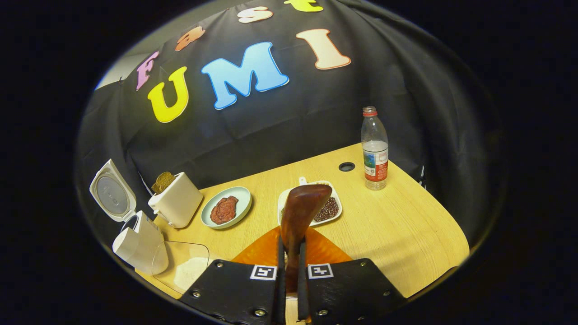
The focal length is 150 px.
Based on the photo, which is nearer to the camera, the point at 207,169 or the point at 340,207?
the point at 340,207

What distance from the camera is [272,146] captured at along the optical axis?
625 millimetres

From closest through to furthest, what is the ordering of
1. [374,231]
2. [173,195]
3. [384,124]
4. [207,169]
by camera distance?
[374,231] < [173,195] < [384,124] < [207,169]

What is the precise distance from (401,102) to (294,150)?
53.9 cm

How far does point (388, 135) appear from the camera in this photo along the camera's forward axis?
1.691ft

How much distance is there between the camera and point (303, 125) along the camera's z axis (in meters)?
0.583

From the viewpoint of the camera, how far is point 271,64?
0.466 metres

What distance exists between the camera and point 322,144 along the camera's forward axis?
619 millimetres

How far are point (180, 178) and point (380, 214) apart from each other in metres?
0.652

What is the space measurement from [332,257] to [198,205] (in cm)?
60.0

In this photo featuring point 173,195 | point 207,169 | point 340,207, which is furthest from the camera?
point 207,169

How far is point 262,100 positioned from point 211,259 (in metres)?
0.648

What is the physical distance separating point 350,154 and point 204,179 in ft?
2.399

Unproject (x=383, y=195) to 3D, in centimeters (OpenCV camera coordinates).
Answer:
(21.8, 8.0, 28.0)

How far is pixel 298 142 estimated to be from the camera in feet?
2.023

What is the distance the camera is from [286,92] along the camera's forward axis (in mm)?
524

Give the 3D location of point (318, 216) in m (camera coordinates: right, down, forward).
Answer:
(0.062, 0.127, 0.295)

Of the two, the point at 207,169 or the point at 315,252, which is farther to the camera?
the point at 207,169

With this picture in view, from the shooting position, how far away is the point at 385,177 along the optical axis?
281 millimetres

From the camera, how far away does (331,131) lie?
1.938 ft

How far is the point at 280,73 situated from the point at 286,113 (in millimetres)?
205

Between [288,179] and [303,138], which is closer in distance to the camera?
[288,179]

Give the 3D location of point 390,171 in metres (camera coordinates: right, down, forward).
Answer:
(0.283, 0.020, 0.335)
